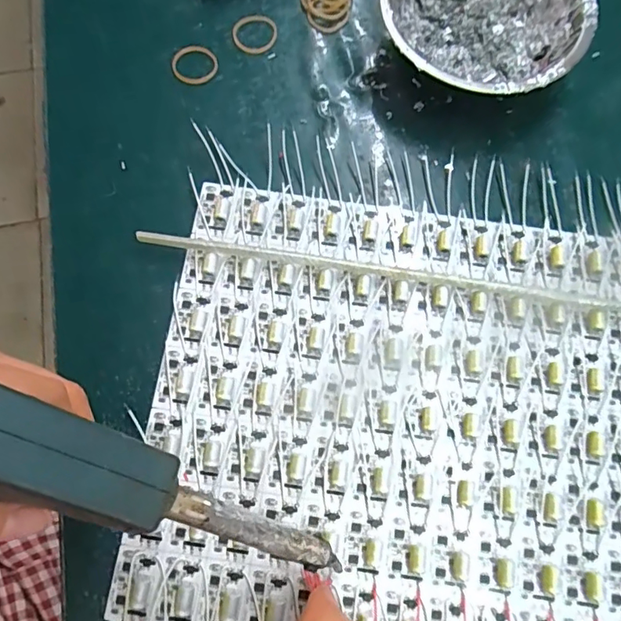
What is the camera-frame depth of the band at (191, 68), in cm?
32.4
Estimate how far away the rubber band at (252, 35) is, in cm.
33.2
